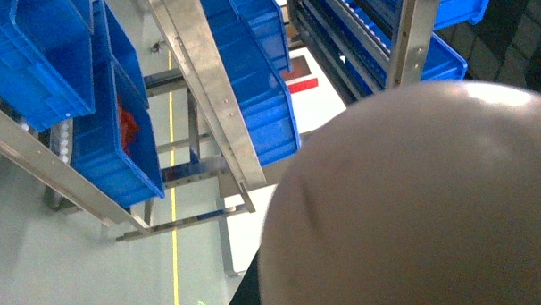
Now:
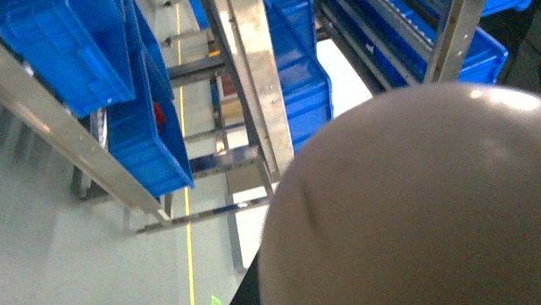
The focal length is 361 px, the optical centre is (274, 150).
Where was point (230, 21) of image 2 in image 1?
[176, 38]
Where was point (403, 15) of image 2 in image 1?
[367, 26]
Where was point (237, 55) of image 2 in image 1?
[188, 70]
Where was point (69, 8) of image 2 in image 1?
[15, 27]
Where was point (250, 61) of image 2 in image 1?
[201, 76]
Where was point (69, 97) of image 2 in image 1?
[25, 112]
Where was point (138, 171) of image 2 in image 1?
[105, 182]
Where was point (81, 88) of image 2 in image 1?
[37, 103]
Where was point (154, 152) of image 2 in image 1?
[119, 164]
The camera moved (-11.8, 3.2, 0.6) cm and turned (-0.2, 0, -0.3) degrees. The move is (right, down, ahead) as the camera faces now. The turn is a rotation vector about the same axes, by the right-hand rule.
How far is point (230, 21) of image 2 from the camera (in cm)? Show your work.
Match in image 1: (176, 38)
Lens distortion: small
Without the rotation = (176, 38) rotated by (0.2, 0, 0.3) degrees = (176, 36)
Shift in x = 176 - 230 = -54 px
Pixels from centre = 176 - 274 = -98 px
Depth = (focal length × move right - pixels from centre × move ahead) / shift = (361 × (-11.8) - (-98) × 0.6) / (-54) = (-4259.8 - (-58.8)) / (-54) = -4201 / (-54) = 77.8 cm
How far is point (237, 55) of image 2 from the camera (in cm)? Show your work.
Match in image 1: (188, 70)
Lens distortion: small
Without the rotation = (188, 70) rotated by (0.2, 0, 0.3) degrees = (188, 68)
Shift in x = 188 - 237 = -49 px
Pixels from centre = 188 - 274 = -86 px
Depth = (focal length × move right - pixels from centre × move ahead) / shift = (361 × (-11.8) - (-86) × 0.6) / (-49) = (-4259.8 - (-51.6)) / (-49) = -4208.2 / (-49) = 85.9 cm
